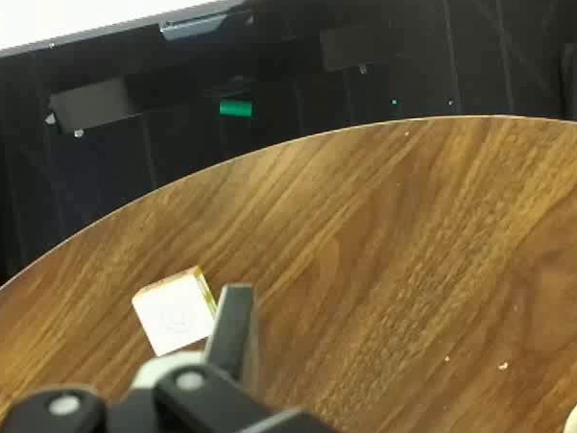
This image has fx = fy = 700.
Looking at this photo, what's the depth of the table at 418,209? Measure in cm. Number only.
35.7
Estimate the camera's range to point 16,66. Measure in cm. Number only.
130.4
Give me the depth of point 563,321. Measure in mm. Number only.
363
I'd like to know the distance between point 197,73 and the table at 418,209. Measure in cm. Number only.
100.6
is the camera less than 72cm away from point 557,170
Yes
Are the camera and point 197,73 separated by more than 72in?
No
